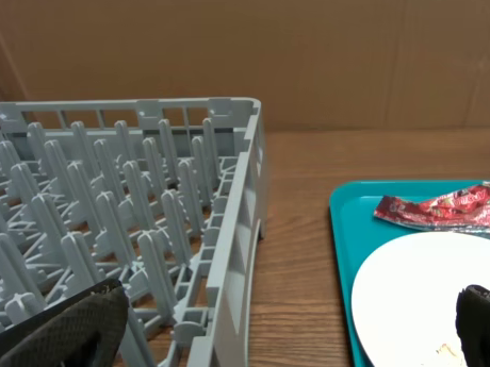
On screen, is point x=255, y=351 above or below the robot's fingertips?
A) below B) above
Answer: A
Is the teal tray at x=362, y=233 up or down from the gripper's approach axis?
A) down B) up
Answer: A
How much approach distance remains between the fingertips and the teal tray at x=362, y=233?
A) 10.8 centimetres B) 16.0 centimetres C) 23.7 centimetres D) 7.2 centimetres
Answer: C
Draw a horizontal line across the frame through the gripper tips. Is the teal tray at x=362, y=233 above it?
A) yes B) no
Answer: A
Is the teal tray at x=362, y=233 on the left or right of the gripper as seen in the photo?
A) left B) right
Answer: B
